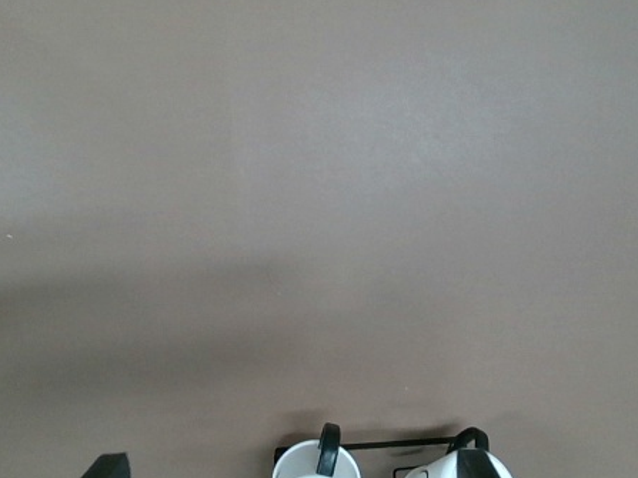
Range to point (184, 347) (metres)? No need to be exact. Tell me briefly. It's about 0.63 meters away.
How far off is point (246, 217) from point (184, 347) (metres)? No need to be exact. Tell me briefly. It comes to 0.17 meters.
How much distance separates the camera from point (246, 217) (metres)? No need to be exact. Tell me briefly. 0.61 meters, roughly.
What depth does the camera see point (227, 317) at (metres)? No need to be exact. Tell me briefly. Around 0.62 meters.
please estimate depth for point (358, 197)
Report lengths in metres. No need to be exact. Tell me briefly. Somewhere near 0.61 meters.
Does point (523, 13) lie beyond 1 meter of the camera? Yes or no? No.
